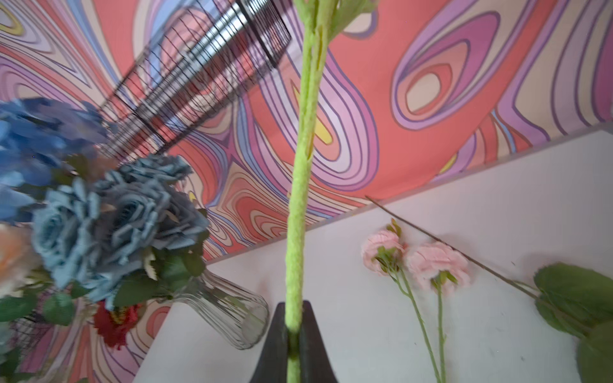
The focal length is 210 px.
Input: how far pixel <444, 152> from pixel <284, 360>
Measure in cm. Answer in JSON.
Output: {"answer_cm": 52.0}
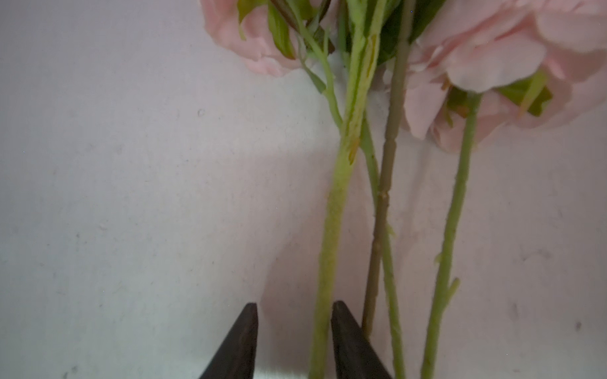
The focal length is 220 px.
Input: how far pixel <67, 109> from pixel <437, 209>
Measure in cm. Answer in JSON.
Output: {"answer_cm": 21.5}
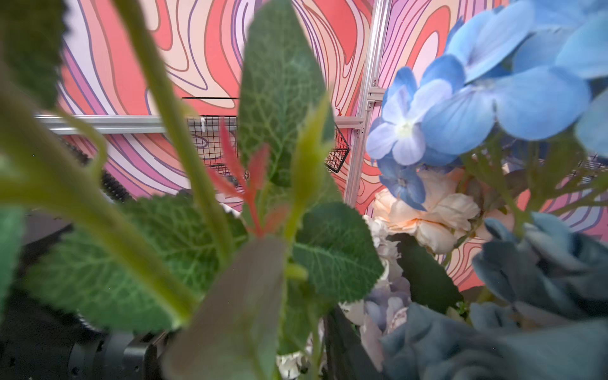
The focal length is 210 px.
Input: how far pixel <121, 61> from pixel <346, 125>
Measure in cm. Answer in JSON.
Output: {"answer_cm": 57.0}
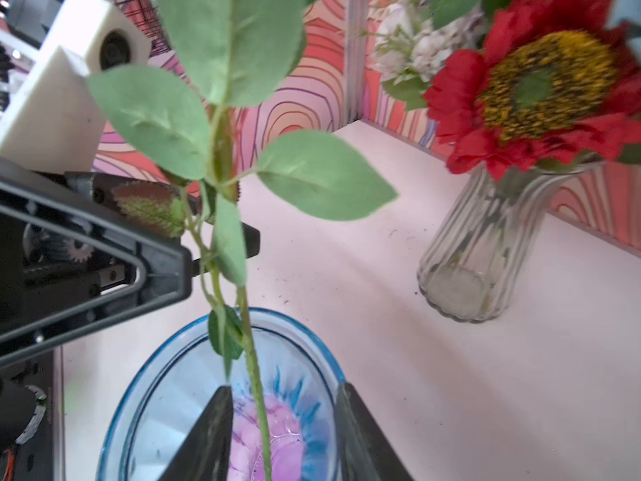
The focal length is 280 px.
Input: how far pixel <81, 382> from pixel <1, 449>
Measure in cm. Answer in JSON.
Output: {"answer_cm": 8.4}
